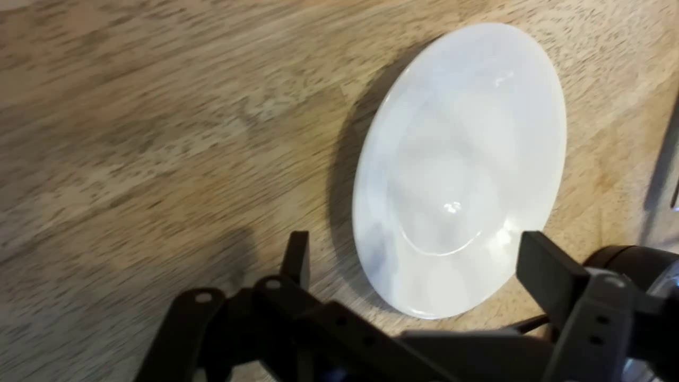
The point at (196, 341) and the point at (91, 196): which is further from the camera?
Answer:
point at (91, 196)
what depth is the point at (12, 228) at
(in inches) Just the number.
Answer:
5.2
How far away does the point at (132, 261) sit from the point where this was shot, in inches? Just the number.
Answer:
6.1
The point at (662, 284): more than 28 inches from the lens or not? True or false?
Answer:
false
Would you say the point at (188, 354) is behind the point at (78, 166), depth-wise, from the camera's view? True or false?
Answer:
false
